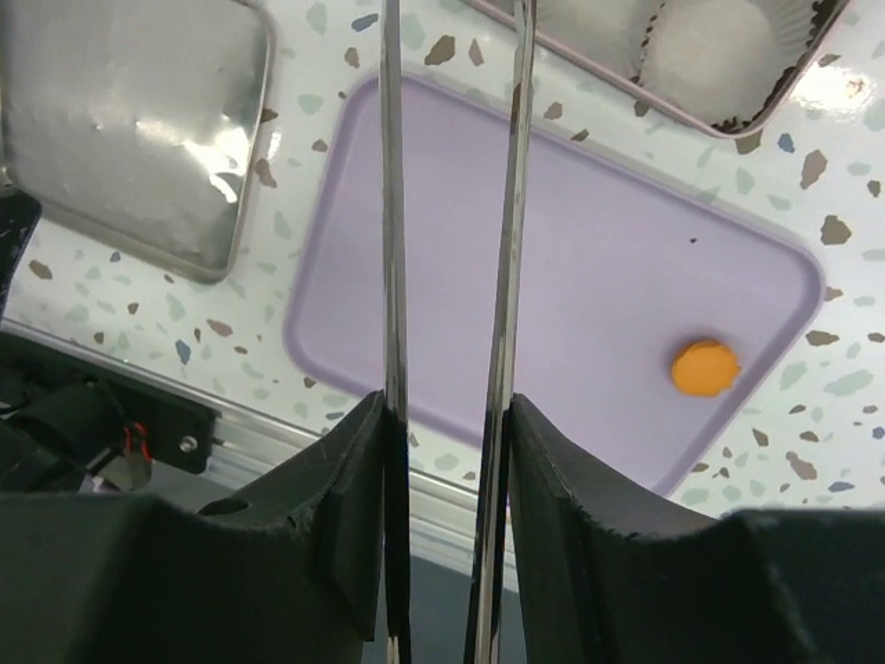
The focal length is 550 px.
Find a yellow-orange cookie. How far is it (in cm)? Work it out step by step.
Pixel: (705, 370)
Edges: (675, 384), (734, 354)
Apparent span = √((734 - 675)² + (384 - 354)²) = 66 px
True span ≈ 4.0 cm
Depth = focal length · true span / apparent span = 550 · 4.0 / 66 = 33.3 cm
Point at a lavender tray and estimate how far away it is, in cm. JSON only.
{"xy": [638, 270], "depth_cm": 33.9}
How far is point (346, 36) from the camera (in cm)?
30.9
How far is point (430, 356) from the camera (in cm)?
39.0
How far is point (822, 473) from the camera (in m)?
0.39
